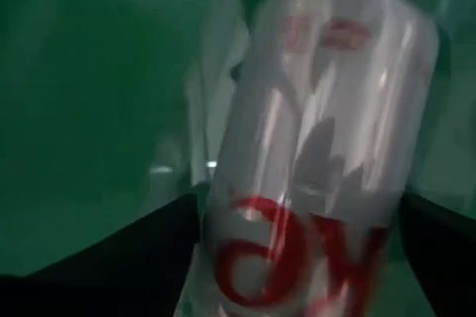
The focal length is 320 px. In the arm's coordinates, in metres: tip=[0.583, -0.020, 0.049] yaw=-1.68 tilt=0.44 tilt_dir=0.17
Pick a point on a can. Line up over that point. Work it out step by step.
Can: pixel (316, 157)
Going straight down, the gripper lands at: (295, 204)
Error right in the picture ~ 0.006 m
Error up in the picture ~ 0.015 m
Picture right, in the arm's axes = (cos(yaw), sin(yaw)) = (cos(-1.68), sin(-1.68)) = (-0.109, -0.994)
Picture up, in the arm's axes = (-sin(yaw), cos(yaw)) = (0.994, -0.109)
Move = error right * picture right + error up * picture up = 0.006 * (-0.109, -0.994) + 0.015 * (0.994, -0.109) = (0.014, -0.008) m
Target = tip + move = (0.583, -0.020) + (0.014, -0.008) = (0.597, -0.028) m
Distance to move = sqrt(0.014**2 + (-0.008)**2) = 0.016 m
Lined up before moving (within 0.02 m)? 0.016 < 0.02, so yes
